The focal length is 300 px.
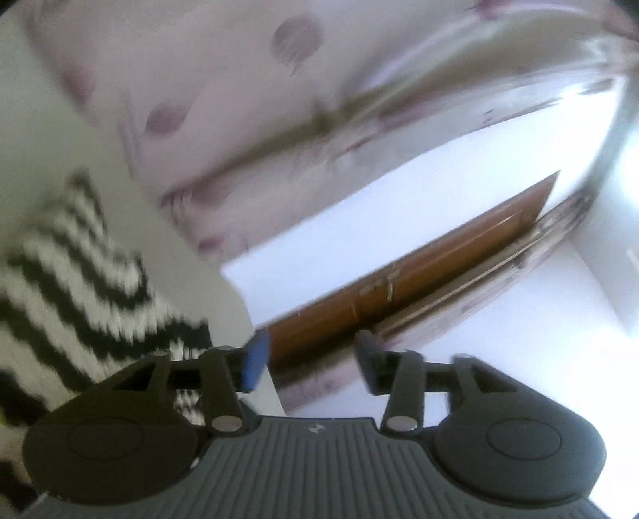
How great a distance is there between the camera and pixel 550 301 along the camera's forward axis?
4.979 ft

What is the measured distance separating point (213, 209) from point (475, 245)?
1235mm

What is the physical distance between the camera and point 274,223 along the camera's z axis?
654 millimetres

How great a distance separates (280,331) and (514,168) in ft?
3.740

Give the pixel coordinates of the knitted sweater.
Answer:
(67, 288)

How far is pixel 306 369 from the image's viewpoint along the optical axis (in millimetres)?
1418

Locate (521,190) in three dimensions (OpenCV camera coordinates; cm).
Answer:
(92.4, -32.9, 106.3)

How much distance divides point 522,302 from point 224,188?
190.2 centimetres

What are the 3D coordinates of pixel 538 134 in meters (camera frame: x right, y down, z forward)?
(0.822, -0.475, 0.780)

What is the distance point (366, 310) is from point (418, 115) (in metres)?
1.000

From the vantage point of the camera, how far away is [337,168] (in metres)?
0.580

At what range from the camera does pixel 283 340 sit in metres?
1.266

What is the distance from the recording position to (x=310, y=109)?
461mm

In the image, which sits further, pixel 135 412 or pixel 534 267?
pixel 534 267

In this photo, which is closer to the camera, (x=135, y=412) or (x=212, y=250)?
(x=135, y=412)

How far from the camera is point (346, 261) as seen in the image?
0.948 m

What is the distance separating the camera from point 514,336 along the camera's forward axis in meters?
1.527

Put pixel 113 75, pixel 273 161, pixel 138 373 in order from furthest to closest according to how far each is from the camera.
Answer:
1. pixel 273 161
2. pixel 113 75
3. pixel 138 373
